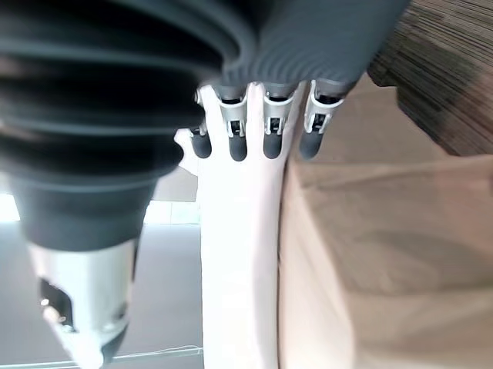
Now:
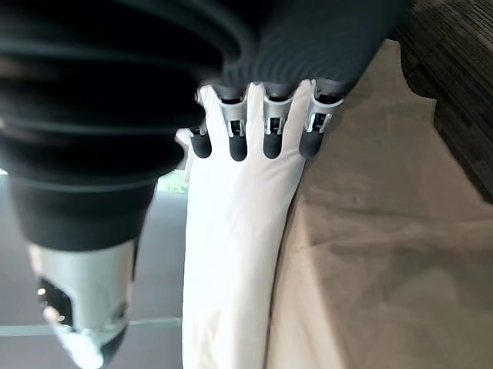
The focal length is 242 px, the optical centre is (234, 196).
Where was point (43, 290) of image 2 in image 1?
on the gripper
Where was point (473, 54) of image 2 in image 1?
[428, 53]
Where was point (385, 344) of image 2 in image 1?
[367, 243]
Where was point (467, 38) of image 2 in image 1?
[421, 43]
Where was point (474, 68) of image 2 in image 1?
[431, 64]
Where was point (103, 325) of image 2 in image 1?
on the gripper
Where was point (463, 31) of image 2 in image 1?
[417, 38]
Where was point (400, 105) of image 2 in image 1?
[365, 92]
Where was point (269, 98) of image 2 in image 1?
on the gripper
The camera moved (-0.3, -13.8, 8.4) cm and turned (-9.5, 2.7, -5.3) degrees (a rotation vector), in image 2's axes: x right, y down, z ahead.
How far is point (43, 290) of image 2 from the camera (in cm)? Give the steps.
In image 1: it moves with the camera, so can't triangulate
Depth ≈ 8.8 cm
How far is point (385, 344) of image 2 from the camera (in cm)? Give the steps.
In image 1: (367, 243)
Lens distortion: small
Without the rotation = (367, 243) rotated by (9.5, -2.7, 5.3) degrees = (347, 213)
Disparity in y = 213 − 344 = -131 px
Pixels from centre = 213 − 196 = 17 px
Depth = (focal length × move down − pixels from centre × move ahead) ÷ disparity = (242 × (-13.8) − 17 × 8.4) ÷ (-131) = (-3339.6 − 142.8) ÷ (-131) = -3482.4 ÷ (-131) = 26.6 cm
